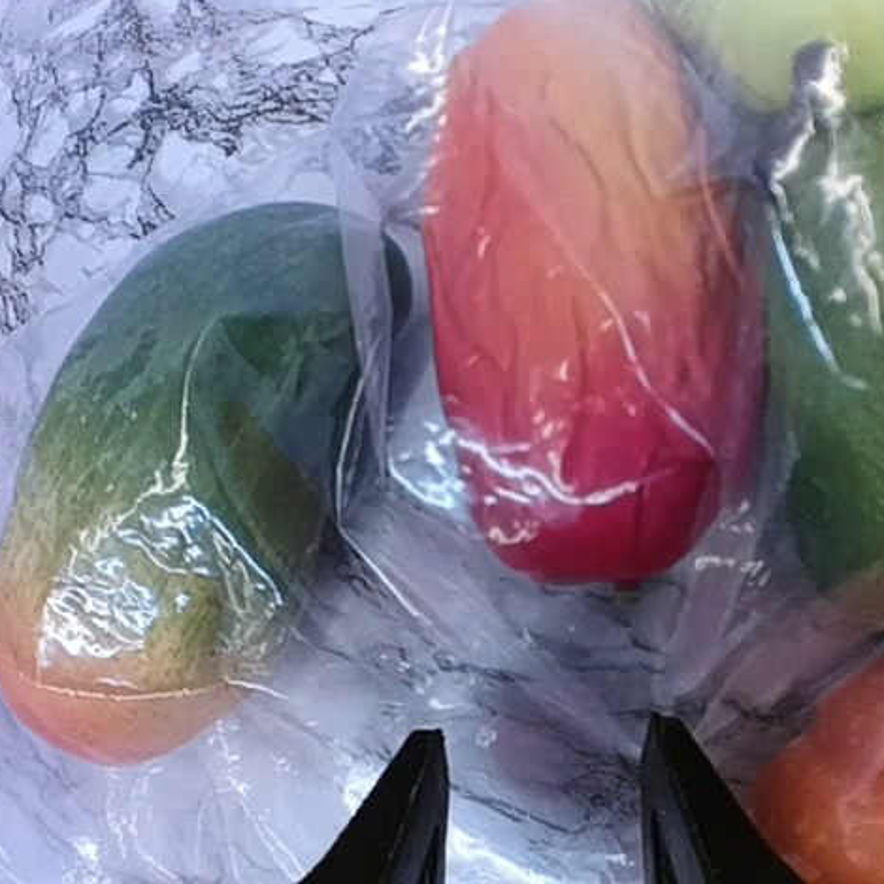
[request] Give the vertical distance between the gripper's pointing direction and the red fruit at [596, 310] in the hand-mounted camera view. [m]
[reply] up by 0.065
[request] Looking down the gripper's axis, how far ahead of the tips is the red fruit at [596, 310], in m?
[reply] 0.018
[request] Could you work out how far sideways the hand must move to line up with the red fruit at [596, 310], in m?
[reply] right by 0.006
